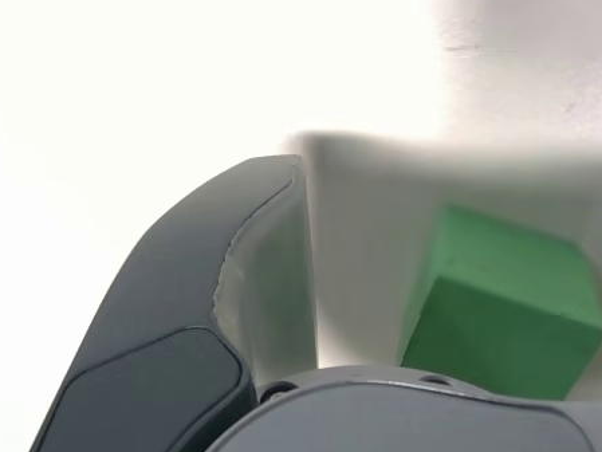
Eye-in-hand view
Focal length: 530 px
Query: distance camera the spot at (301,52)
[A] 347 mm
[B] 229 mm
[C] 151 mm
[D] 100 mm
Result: [C]
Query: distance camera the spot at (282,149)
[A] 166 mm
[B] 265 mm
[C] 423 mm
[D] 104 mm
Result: [A]
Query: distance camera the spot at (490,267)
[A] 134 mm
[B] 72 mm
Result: [A]
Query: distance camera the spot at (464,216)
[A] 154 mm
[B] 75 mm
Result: [A]
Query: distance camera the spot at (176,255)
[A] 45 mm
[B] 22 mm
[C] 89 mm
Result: [C]
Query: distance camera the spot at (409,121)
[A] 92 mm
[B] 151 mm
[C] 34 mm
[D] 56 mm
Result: [B]
